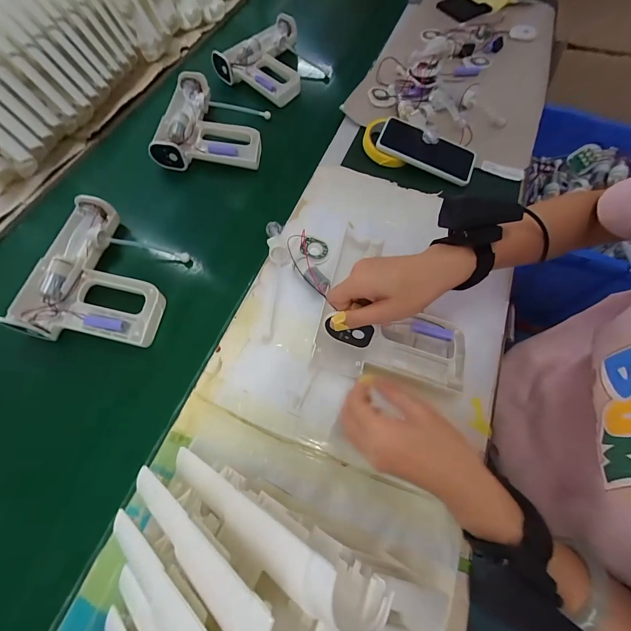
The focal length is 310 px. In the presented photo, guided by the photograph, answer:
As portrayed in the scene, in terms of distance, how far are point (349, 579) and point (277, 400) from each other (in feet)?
0.619

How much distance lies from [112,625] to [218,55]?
87.1 cm

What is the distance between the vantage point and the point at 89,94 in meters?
0.584

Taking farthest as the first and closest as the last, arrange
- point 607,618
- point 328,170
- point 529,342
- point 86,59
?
1. point 86,59
2. point 328,170
3. point 529,342
4. point 607,618

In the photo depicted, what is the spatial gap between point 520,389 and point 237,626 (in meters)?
0.384

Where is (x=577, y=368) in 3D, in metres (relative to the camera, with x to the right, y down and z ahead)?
(0.307, 0.062, 0.363)

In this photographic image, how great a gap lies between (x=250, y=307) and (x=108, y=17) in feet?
2.387

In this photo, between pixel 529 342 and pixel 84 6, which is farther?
pixel 84 6

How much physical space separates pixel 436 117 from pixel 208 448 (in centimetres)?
65.3

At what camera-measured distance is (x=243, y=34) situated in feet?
2.701

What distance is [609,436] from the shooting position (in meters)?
0.236

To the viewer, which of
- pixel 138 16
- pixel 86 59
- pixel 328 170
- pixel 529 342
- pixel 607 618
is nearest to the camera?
pixel 607 618

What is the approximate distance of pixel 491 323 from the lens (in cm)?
41.2

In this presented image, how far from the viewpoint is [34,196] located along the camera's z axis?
1.728ft

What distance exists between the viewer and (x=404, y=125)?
0.535m

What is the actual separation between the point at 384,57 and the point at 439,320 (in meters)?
0.563

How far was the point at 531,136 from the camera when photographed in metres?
0.745

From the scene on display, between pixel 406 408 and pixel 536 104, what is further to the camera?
pixel 536 104

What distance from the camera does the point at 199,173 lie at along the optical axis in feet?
1.854

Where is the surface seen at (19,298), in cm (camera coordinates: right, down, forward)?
(-38.9, -2.2, 40.7)

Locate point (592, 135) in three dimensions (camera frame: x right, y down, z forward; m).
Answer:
(0.581, -0.378, 0.649)

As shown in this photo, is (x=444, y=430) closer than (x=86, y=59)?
Yes

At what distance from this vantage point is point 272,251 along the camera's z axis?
422 mm
